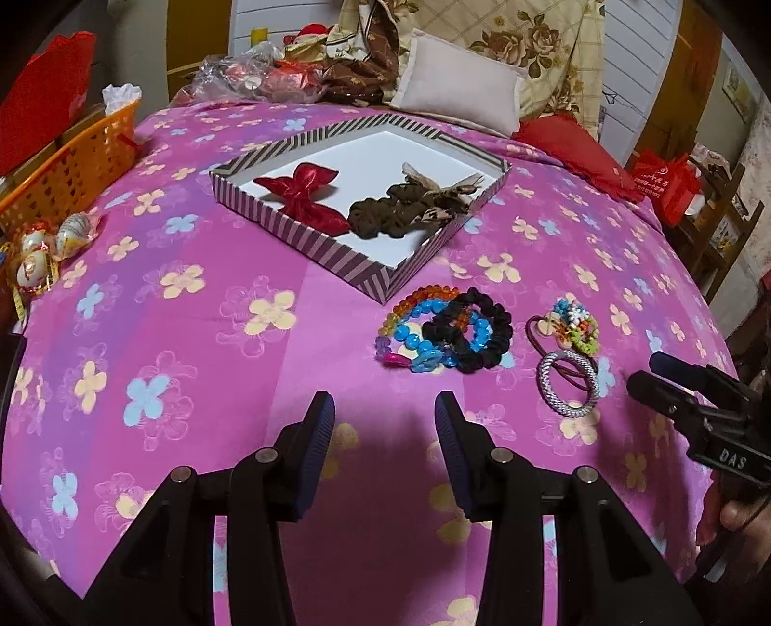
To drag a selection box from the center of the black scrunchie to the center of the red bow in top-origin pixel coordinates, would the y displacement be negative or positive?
Negative
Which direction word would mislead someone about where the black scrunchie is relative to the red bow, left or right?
Left
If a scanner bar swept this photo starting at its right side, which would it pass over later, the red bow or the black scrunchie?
The red bow
